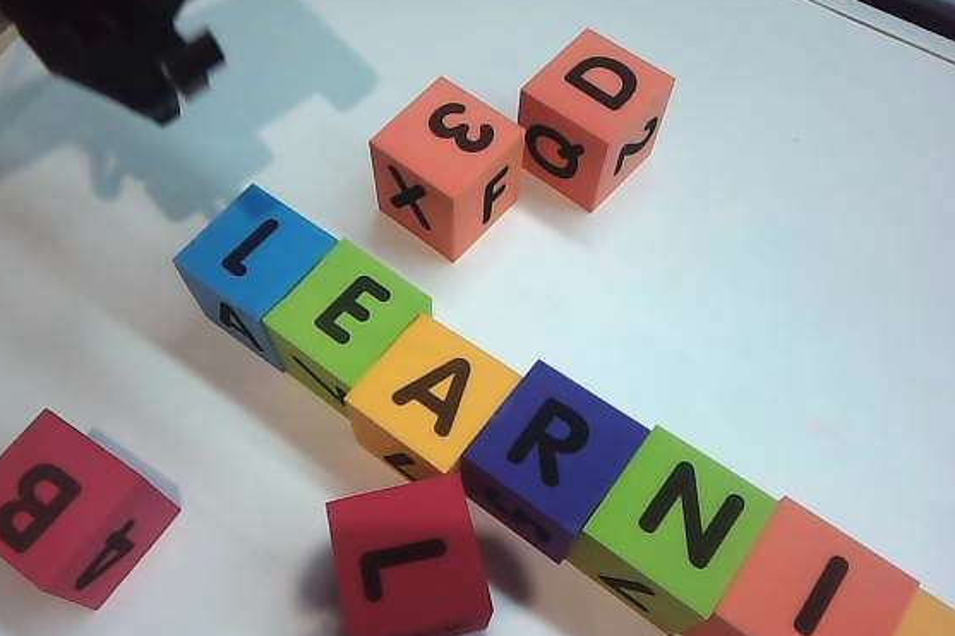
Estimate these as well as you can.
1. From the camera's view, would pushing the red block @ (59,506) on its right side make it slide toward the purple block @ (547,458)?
no
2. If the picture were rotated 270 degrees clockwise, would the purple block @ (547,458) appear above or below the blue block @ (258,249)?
above
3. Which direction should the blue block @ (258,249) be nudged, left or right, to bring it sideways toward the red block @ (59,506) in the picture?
left
